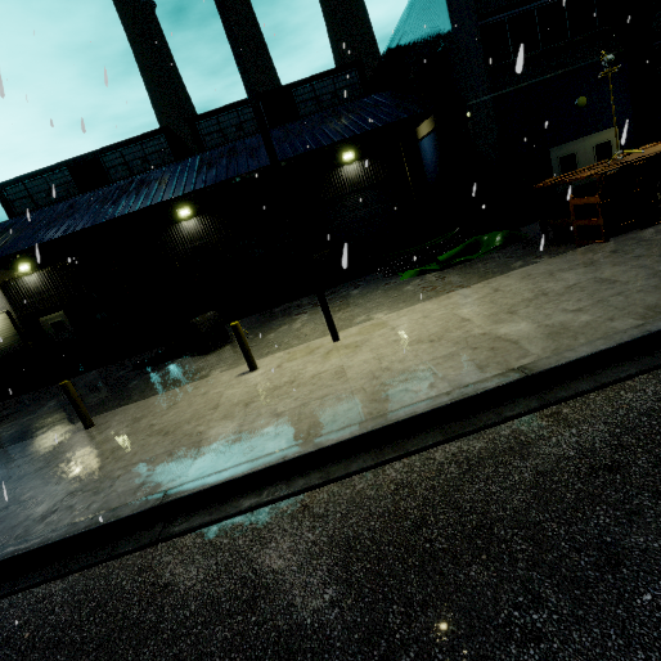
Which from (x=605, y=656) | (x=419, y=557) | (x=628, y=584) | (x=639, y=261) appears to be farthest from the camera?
(x=639, y=261)

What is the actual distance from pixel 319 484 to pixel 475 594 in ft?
7.40

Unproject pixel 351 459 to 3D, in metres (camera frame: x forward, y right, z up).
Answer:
(5.11, 0.27, -1.64)

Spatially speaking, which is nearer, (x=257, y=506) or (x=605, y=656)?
(x=605, y=656)

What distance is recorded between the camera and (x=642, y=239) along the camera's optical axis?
30.5 feet

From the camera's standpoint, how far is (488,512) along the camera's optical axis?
368 cm

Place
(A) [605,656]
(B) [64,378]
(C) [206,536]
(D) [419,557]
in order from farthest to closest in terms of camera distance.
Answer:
1. (B) [64,378]
2. (C) [206,536]
3. (D) [419,557]
4. (A) [605,656]

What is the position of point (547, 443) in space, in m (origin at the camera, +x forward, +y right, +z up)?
(4.31, 2.32, -1.21)

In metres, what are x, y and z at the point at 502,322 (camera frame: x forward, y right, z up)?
(7.34, 3.08, 0.14)

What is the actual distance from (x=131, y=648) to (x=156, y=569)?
0.95m

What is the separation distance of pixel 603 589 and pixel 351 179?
2314 centimetres

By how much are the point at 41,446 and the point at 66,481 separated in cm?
319

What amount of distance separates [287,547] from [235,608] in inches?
28.3

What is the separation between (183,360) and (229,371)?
14.9ft

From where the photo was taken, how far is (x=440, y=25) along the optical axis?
1618 centimetres

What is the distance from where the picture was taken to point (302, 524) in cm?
437

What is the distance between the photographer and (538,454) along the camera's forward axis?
4186mm

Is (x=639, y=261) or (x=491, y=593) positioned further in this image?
(x=639, y=261)

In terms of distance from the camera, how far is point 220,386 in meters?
9.28

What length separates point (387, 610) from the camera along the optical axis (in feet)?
10.2

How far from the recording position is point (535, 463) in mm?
4076

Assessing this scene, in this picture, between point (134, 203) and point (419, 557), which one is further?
point (134, 203)

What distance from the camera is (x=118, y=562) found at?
480cm
